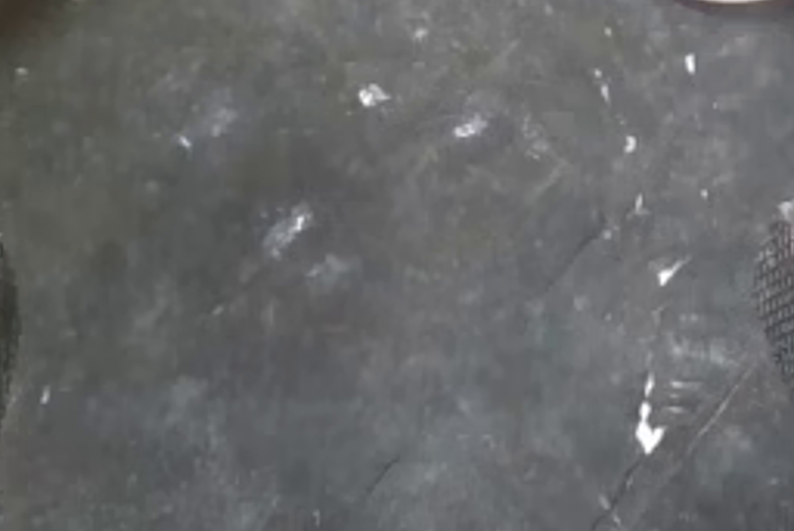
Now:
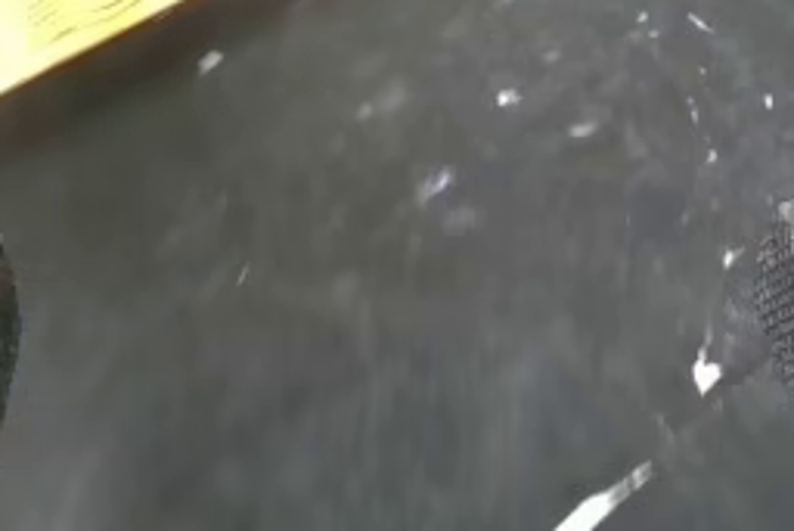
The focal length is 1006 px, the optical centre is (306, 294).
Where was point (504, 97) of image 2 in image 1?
[366, 96]
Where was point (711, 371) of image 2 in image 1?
[655, 433]
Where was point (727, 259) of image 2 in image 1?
[663, 278]
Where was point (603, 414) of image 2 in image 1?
[533, 507]
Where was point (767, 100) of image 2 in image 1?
[689, 62]
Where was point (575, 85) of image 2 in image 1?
[454, 68]
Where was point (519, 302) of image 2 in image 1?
[413, 374]
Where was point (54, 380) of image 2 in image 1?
out of view
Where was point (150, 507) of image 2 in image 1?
out of view
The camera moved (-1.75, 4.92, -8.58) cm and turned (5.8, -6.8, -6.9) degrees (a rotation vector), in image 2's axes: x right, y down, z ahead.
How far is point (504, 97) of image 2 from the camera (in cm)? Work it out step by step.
Match in image 1: (366, 96)
Lens distortion: small
Without the rotation = (366, 96) rotated by (-5.8, 6.8, 6.9) degrees = (503, 214)
Shift in y = 214 - 97 = 117 px
Pixels from centre = 214 - 294 = -80 px
Depth = (focal length * move down - pixels from centre * move ahead) / shift = (1006 * 4.92 - (-80) * (-8.58)) / 117 = (4949.52 - 686.4) / 117 = 4263.12 / 117 = 36.4 cm
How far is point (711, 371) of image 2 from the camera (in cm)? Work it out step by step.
Match in image 1: (655, 433)
Lens distortion: small
Without the rotation = (655, 433) rotated by (-5.8, 6.8, 6.9) degrees = (777, 600)
Shift in y = 600 - 371 = 229 px
Pixels from centre = 600 - 294 = 306 px
Depth = (focal length * move down - pixels from centre * move ahead) / shift = (1006 * 4.92 - 306 * (-8.58)) / 229 = (4949.52 - (-2625.48)) / 229 = 7575 / 229 = 33.1 cm
